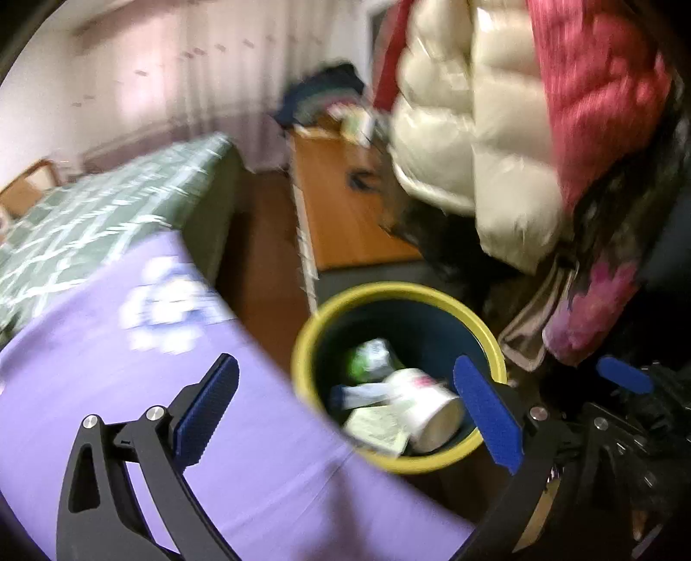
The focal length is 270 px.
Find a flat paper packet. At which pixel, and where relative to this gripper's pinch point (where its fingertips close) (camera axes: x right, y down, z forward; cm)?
[376, 427], offset (4.0, 13.4, 14.7)

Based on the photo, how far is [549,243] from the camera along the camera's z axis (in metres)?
0.23

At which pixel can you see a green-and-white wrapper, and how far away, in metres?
(372, 358), 0.330 metres

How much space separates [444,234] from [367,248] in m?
0.25

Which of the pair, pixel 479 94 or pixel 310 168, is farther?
pixel 310 168

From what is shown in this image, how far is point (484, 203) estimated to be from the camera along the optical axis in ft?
0.85

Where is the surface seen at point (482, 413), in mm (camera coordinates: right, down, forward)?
(52, 49, 81)

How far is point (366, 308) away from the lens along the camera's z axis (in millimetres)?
347

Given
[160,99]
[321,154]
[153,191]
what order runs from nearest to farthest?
1. [153,191]
2. [321,154]
3. [160,99]

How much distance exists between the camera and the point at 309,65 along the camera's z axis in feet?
6.60

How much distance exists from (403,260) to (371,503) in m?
0.53

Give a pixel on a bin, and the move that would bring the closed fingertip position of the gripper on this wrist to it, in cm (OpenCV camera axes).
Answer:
[302,345], offset (-4.2, 3.1, 14.8)

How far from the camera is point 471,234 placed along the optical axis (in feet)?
1.22

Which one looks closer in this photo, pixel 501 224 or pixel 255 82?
pixel 501 224

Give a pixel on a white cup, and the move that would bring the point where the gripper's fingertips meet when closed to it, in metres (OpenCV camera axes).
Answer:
[432, 406], offset (0.088, 0.083, 0.097)

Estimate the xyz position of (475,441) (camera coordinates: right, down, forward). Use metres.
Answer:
(0.125, 0.148, 0.194)

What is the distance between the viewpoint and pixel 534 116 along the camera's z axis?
0.17m

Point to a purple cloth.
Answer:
(108,389)

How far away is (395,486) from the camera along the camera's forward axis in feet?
0.44

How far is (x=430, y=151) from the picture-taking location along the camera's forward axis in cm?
29.7

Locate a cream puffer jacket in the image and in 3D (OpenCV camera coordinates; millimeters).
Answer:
(467, 143), at (147, -167, 256)

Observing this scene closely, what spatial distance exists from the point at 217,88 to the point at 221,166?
1.40 m

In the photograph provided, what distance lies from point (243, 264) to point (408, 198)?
1.19 meters
